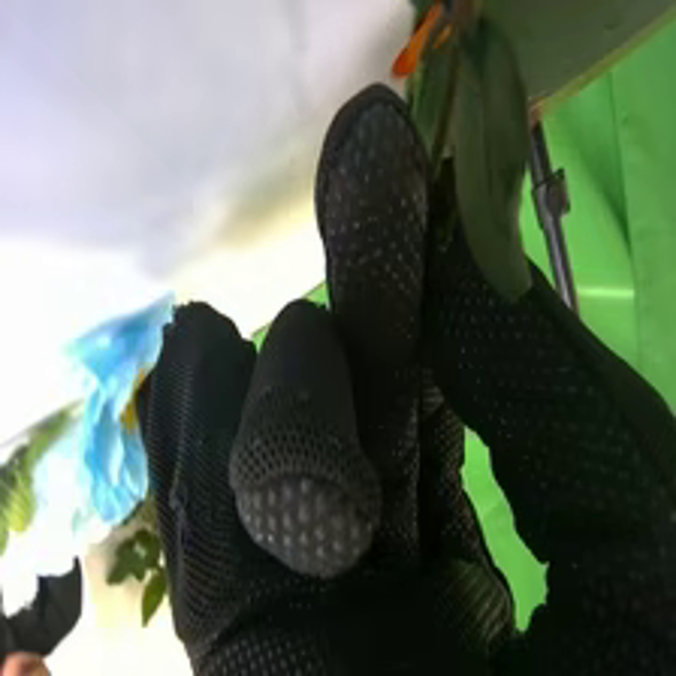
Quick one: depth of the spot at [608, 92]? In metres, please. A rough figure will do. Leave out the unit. 1.08
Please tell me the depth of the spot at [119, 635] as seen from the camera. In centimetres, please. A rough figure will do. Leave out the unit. 246
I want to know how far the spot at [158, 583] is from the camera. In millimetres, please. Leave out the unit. 2628
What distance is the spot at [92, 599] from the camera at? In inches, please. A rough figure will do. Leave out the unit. 93
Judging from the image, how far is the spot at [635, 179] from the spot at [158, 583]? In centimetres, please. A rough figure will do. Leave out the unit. 314
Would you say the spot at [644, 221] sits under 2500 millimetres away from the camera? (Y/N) Y
